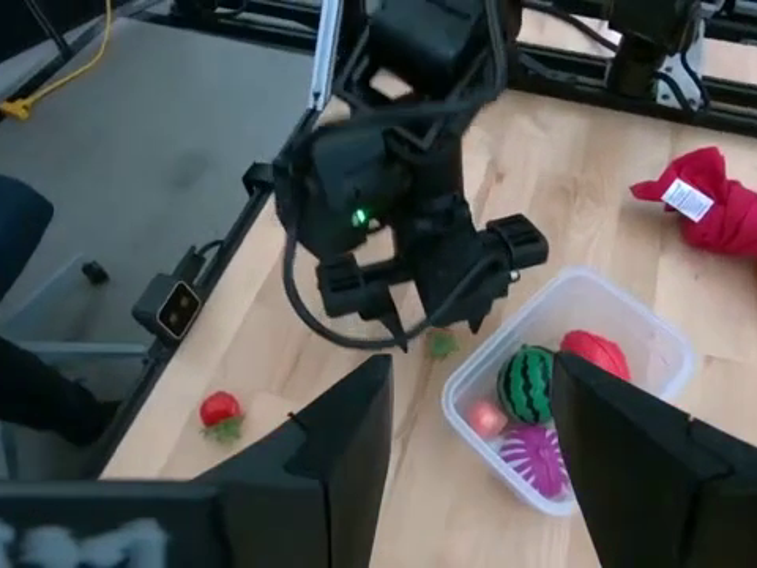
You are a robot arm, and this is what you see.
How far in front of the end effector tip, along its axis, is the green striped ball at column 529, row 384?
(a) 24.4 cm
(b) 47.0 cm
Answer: a
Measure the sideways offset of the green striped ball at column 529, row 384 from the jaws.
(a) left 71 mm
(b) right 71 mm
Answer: b
